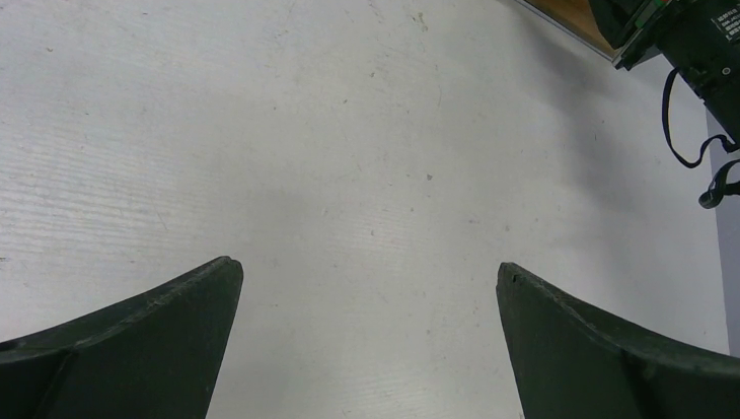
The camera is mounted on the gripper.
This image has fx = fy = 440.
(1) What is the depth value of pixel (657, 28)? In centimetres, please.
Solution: Around 32.9 centimeters
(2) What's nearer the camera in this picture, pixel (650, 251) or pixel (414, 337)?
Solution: Pixel (414, 337)
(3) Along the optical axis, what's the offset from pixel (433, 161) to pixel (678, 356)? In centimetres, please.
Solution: Around -27.0 centimeters
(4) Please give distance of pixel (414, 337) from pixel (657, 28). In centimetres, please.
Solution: Around 29.7 centimeters
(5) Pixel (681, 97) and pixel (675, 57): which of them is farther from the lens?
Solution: Pixel (681, 97)
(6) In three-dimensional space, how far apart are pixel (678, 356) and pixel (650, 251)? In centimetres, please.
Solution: Around 53.1 centimeters
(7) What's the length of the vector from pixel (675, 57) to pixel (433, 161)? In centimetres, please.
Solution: Around 20.6 centimeters
